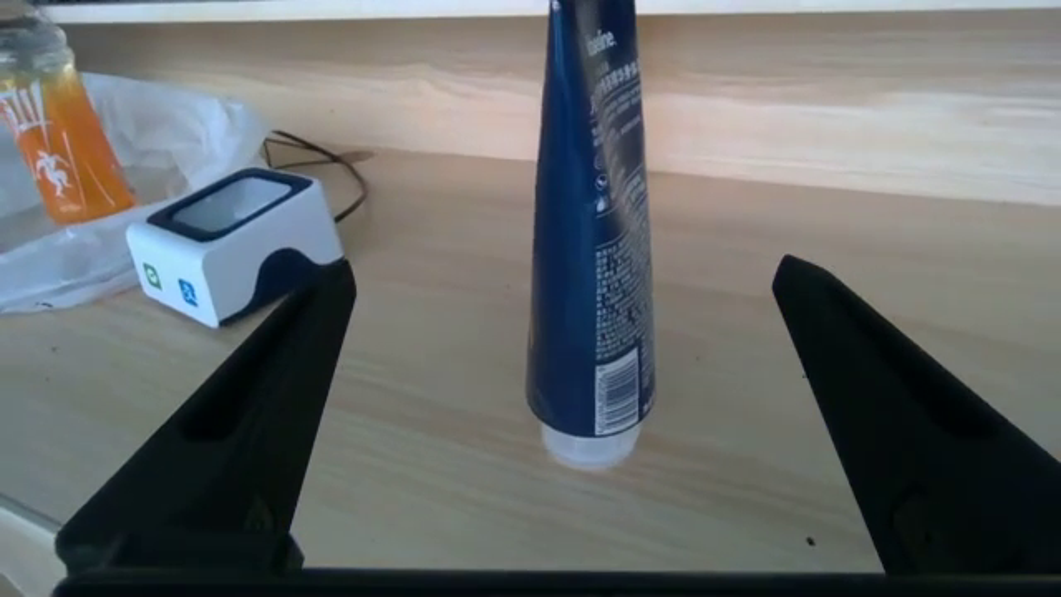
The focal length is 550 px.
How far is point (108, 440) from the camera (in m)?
0.296
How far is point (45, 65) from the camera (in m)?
0.448
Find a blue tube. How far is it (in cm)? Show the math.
Position in the image: (592, 232)
Edges: (534, 234), (650, 234)
Span in pixels = 650 − 534 = 116 px
Physical span ≈ 4.2 cm
Distance from the camera = focal length × physical span ÷ span in pixels = 550 × 4.2 ÷ 116 = 19.9 cm
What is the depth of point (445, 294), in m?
0.401
